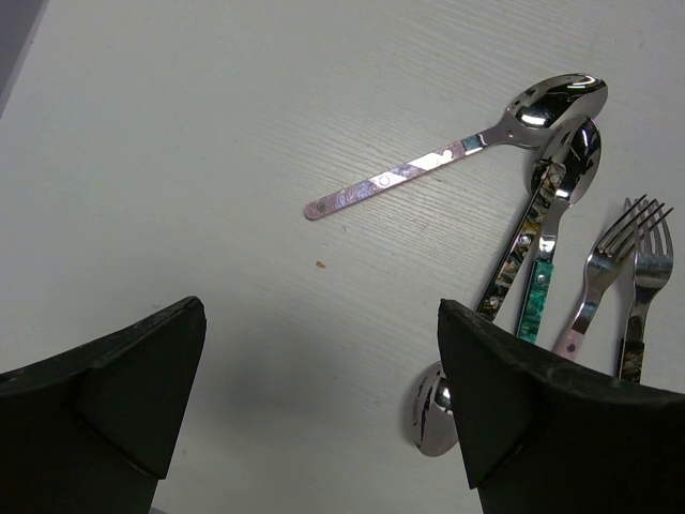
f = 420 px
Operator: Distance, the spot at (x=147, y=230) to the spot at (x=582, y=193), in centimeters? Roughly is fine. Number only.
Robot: 30
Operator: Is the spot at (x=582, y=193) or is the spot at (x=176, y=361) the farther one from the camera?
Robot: spot at (x=582, y=193)
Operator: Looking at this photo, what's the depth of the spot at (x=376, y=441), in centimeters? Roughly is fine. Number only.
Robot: 29
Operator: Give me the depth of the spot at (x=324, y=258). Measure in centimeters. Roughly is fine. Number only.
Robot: 29
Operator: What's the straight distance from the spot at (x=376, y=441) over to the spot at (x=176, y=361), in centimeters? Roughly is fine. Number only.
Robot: 21
